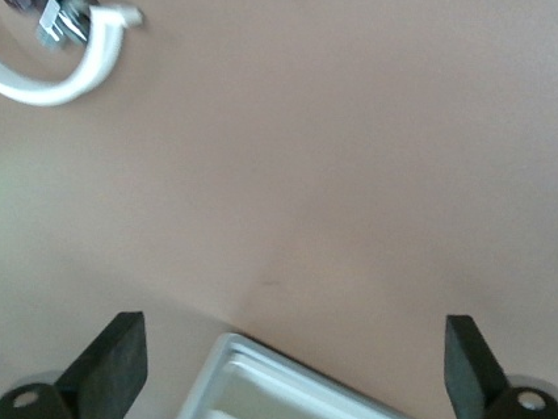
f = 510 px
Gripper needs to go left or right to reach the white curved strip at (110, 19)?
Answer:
left
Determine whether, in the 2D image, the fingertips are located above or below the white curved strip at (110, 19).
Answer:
below
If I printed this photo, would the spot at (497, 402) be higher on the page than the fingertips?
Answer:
no
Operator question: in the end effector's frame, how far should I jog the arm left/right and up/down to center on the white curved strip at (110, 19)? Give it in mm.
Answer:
153mm to the left, 141mm up
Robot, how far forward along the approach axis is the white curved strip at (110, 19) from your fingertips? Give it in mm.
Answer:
230mm
